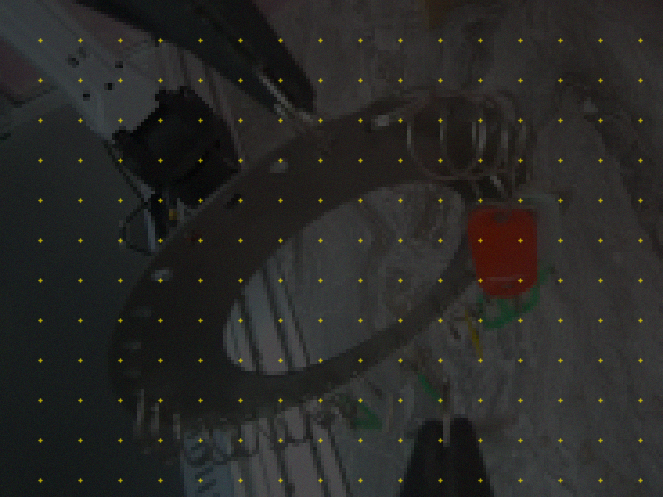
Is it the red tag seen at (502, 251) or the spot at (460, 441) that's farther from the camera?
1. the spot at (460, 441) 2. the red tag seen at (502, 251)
2.
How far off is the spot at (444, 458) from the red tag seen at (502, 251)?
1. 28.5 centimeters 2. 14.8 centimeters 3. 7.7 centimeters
3.
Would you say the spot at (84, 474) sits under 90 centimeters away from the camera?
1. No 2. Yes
2.
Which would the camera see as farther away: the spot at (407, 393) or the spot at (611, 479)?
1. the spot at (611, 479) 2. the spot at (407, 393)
2.
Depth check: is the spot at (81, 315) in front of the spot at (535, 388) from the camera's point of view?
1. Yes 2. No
2.
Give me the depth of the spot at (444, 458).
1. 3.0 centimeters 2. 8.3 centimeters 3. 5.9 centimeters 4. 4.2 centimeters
2.
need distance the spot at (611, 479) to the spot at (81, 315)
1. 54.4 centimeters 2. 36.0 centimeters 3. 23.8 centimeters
1.
